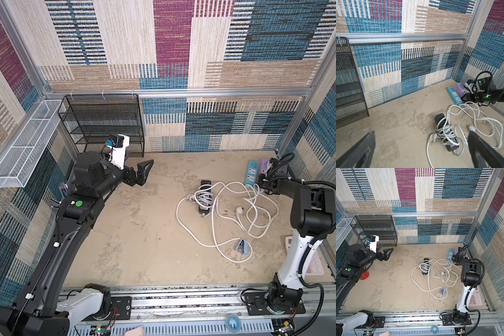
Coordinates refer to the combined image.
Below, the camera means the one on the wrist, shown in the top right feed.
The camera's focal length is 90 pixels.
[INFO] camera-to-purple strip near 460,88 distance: 73.5 cm
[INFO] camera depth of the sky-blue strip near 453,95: 69.8 cm
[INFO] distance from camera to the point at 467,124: 55.8 cm
